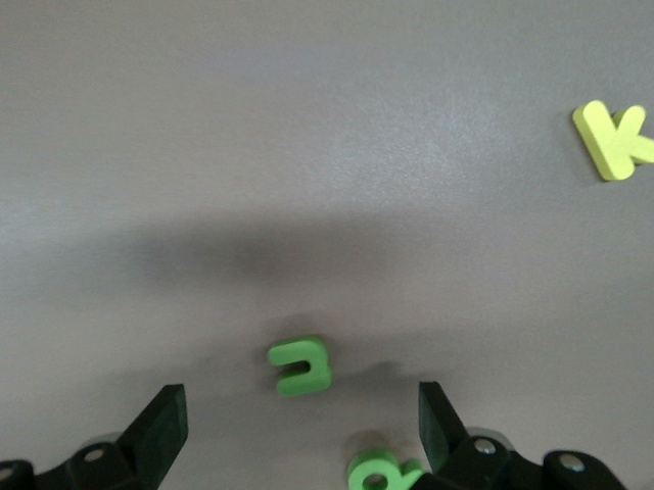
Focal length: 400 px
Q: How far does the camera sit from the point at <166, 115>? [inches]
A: about 7 inches
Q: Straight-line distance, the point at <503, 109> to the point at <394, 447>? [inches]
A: about 6 inches
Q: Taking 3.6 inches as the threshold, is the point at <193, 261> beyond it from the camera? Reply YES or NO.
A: YES
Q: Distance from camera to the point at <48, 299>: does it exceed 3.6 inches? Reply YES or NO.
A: YES
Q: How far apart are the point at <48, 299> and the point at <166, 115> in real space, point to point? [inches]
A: about 4 inches
